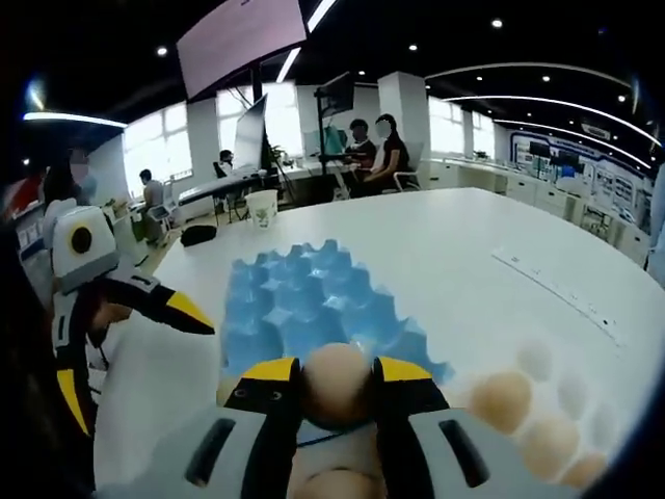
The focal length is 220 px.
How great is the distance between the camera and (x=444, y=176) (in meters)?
2.756

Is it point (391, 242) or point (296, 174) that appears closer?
point (391, 242)

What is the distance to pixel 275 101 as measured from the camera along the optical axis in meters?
3.502

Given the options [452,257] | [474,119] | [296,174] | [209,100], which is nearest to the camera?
[452,257]

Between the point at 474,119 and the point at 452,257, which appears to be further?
the point at 474,119

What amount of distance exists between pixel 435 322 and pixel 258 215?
1.279ft

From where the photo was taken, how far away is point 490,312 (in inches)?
7.46

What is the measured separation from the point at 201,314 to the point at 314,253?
15.9 centimetres

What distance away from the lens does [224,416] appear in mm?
50

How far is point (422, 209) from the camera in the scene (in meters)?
0.539

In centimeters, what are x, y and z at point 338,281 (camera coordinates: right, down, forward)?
(0.2, 2.3, 21.1)

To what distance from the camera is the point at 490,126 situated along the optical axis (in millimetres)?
4819

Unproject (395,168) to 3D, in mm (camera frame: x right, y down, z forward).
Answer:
(572, -853, 1931)

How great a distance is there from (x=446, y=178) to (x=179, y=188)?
492.9 cm

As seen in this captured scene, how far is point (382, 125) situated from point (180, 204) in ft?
6.416

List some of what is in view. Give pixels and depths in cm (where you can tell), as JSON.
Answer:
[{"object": "white tray", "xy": [569, 397]}, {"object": "blue egg tray", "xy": [312, 296], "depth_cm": 20.0}, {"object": "long pale strip", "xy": [561, 293]}, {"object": "paper cup", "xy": [262, 208], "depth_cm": 43.3}, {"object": "tan egg", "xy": [335, 383], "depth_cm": 10.1}]

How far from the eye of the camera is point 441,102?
414.3 cm

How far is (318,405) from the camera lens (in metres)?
0.094
